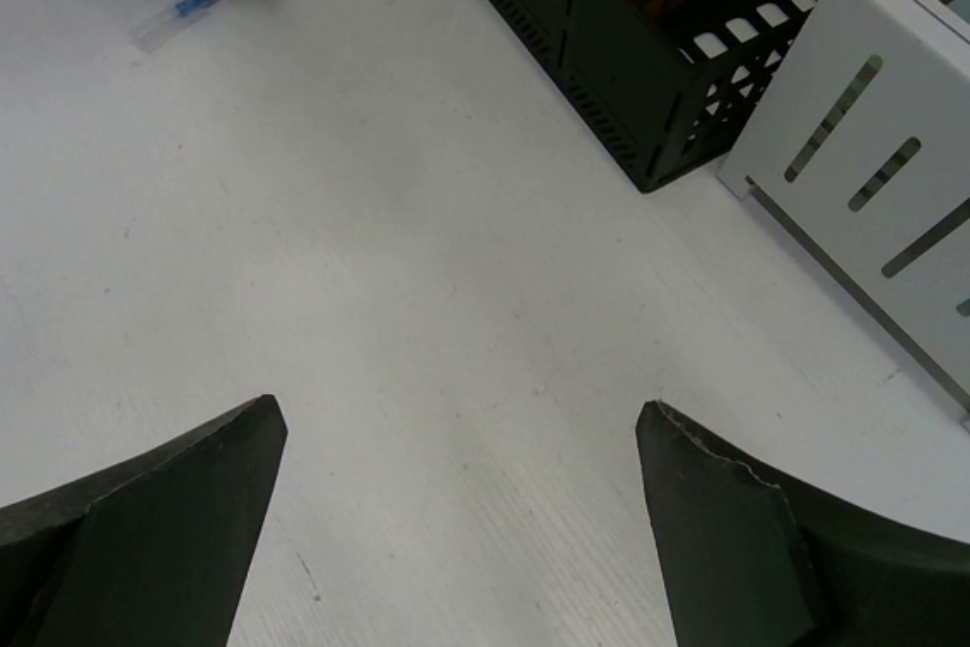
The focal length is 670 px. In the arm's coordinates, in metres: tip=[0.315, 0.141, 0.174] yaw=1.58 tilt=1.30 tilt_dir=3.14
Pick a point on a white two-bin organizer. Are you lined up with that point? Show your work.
White two-bin organizer: pixel (887, 140)
Spot straight below the gripper: (459, 522)
Error right in the image ≈ 0.165 m
Error up in the image ≈ 0.132 m
Image right, in the arm's axes = (cos(yaw), sin(yaw)) = (cos(1.58), sin(1.58)) = (-0.009, 1.000)
Image up, in the arm's axes = (-sin(yaw), cos(yaw)) = (-1.000, -0.009)
Move = error right × image right + error up × image up = 0.165 × (-0.009, 1.000) + 0.132 × (-1.000, -0.009) = (-0.133, 0.164) m
Goal = tip + move = (0.315, 0.141) + (-0.133, 0.164) = (0.182, 0.305) m
Distance to move = √((-0.133)² + 0.164²) = 0.211 m
Lined up (within 0.02 m)? 0.211 ≥ 0.02, so no
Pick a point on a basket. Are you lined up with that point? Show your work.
Basket: pixel (629, 50)
Spot straight below the gripper: (459, 522)
Error right in the image ≈ 0.072 m
Error up in the image ≈ 0.196 m
Image right, in the arm's axes = (cos(yaw), sin(yaw)) = (cos(1.58), sin(1.58)) = (-0.009, 1.000)
Image up, in the arm's axes = (-sin(yaw), cos(yaw)) = (-1.000, -0.009)
Move = error right × image right + error up × image up = 0.072 × (-0.009, 1.000) + 0.196 × (-1.000, -0.009) = (-0.197, 0.070) m
Goal = tip + move = (0.315, 0.141) + (-0.197, 0.070) = (0.118, 0.211) m
Distance to move = √((-0.197)² + 0.070²) = 0.209 m
Lined up (within 0.02 m)? 0.209 ≥ 0.02, so no
